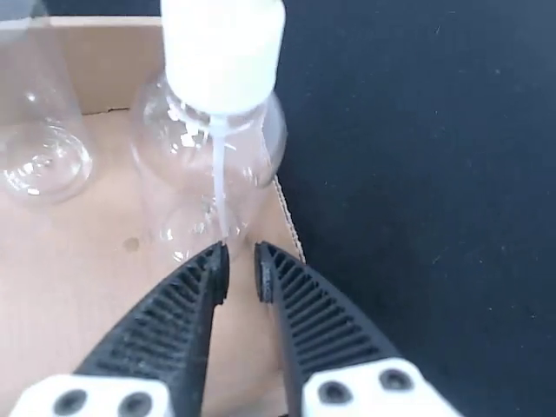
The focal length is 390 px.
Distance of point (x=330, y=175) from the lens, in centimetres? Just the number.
21

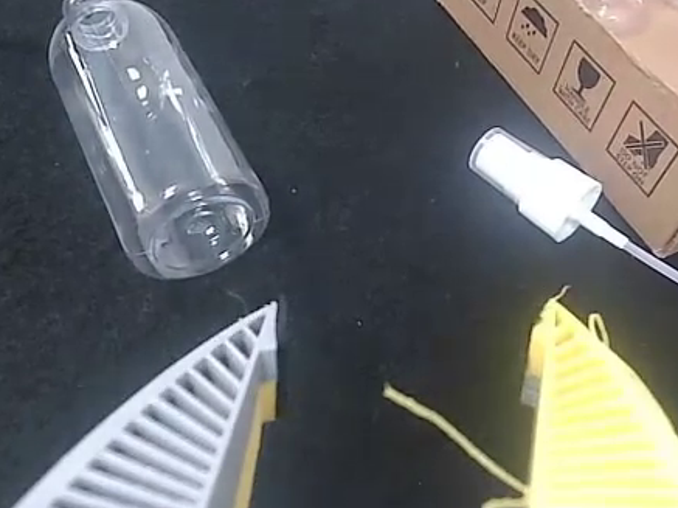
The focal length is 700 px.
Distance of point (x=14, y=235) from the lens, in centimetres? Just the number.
22

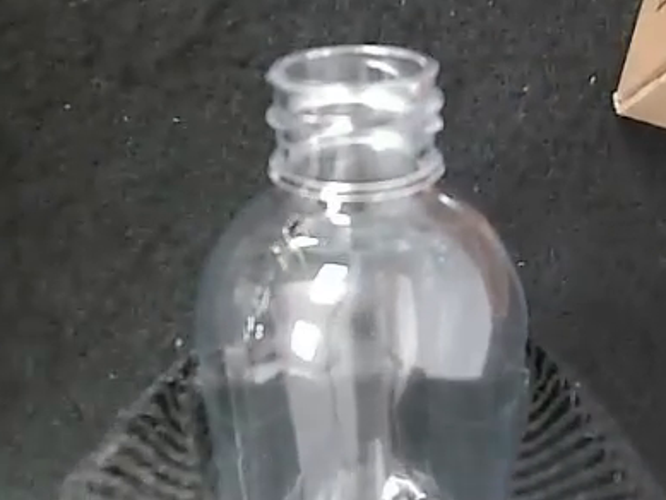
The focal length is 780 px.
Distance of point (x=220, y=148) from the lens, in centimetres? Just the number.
15

